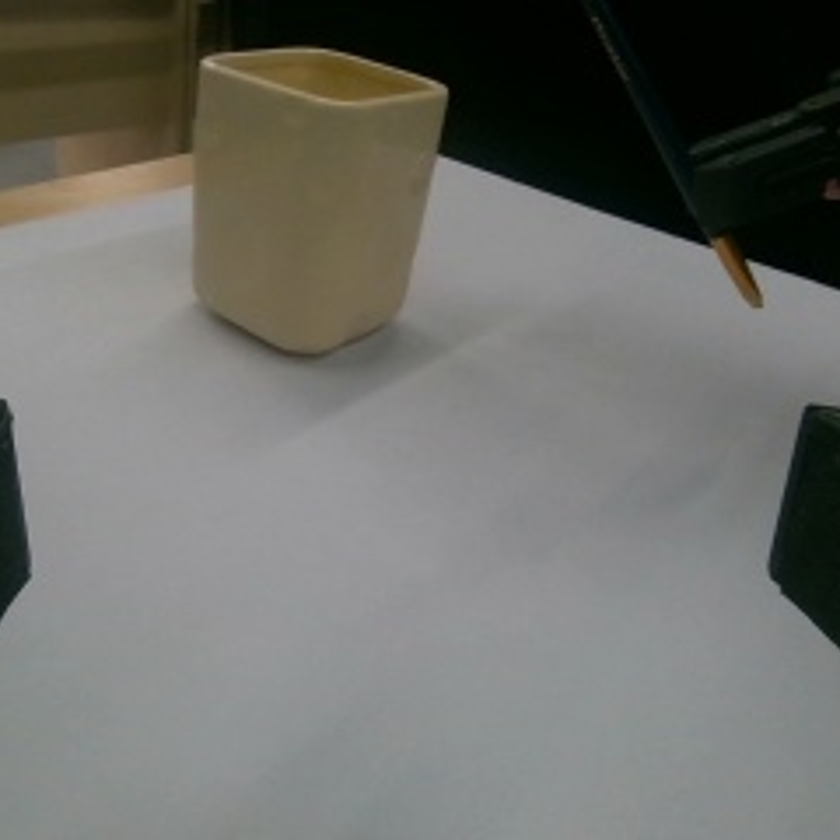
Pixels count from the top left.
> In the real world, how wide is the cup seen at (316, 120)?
9.8 cm
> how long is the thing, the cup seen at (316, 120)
13.9 cm
